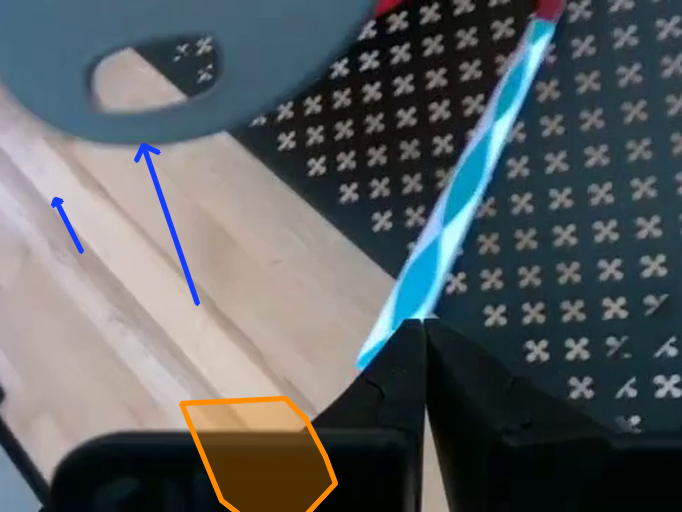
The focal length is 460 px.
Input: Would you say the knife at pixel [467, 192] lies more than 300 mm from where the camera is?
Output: No
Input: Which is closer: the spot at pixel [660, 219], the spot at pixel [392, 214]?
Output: The spot at pixel [660, 219]
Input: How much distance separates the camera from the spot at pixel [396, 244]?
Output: Approximately 153 mm
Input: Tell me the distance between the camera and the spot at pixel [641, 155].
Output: Approximately 126 mm
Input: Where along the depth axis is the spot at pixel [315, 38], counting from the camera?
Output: Approximately 78 mm
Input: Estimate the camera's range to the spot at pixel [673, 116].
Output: Approximately 123 mm
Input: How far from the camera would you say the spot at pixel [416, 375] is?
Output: Approximately 73 mm
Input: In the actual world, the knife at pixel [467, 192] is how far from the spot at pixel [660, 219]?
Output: Approximately 56 mm
